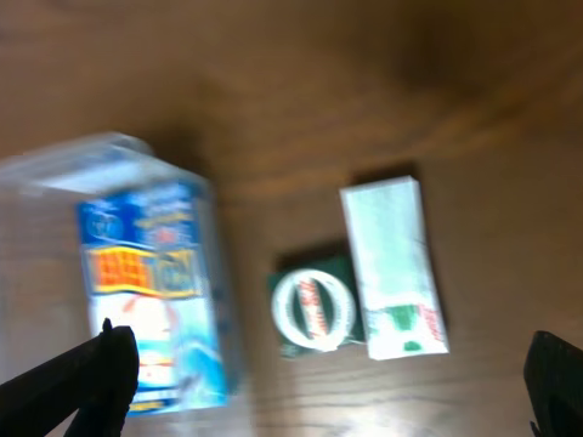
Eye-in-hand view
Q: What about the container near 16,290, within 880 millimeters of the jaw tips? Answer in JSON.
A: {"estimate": true}
